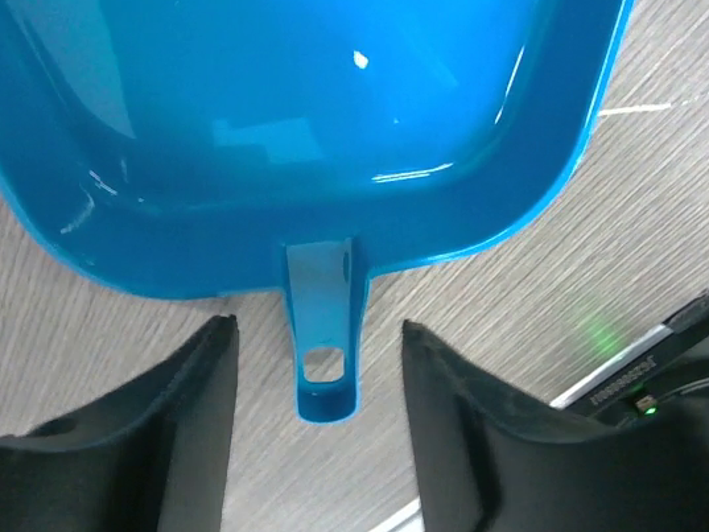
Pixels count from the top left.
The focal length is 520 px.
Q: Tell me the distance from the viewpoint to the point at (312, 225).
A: 125 millimeters
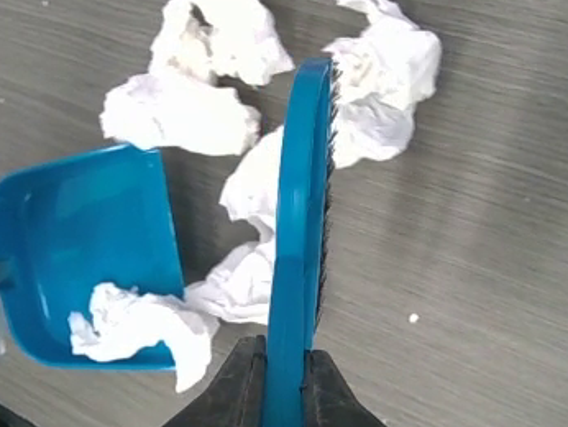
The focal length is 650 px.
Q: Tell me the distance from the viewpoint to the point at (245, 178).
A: 347 millimeters
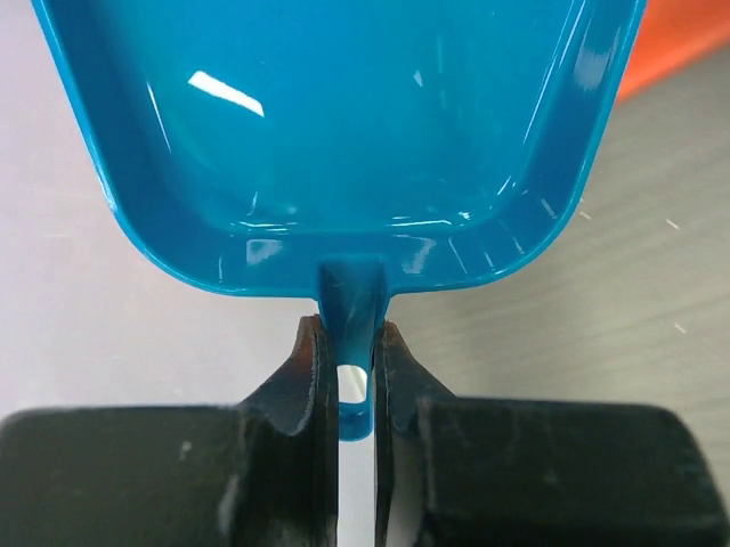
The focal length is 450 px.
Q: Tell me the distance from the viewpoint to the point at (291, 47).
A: 101 millimeters
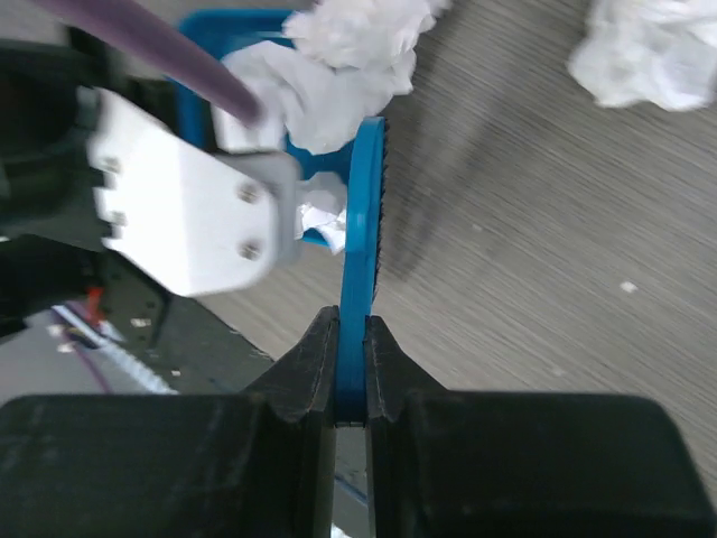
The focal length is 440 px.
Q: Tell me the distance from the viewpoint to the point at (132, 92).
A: 157 millimeters
